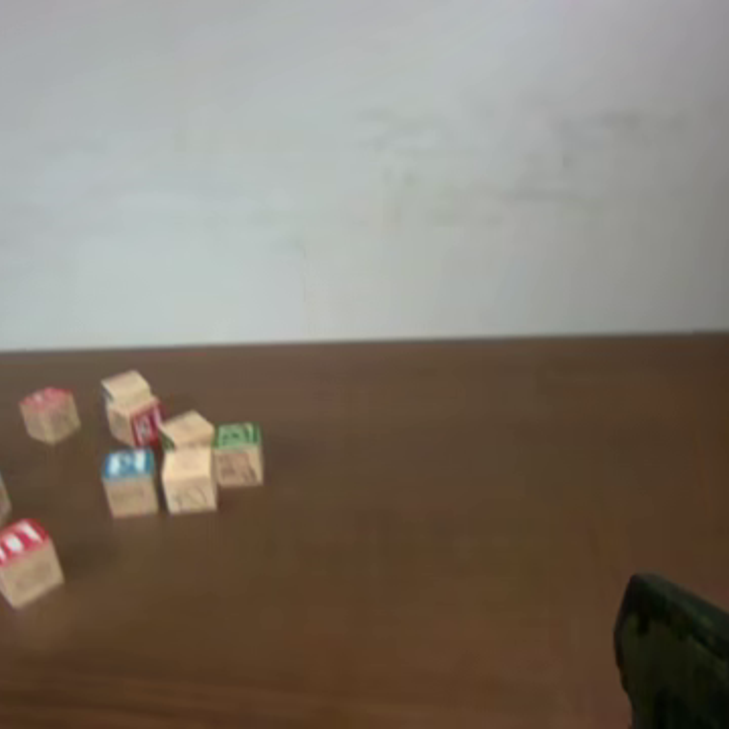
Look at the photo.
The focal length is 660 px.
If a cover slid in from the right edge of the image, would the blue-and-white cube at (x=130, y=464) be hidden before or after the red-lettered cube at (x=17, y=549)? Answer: before
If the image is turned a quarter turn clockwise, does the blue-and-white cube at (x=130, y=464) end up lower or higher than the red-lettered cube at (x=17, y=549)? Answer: lower
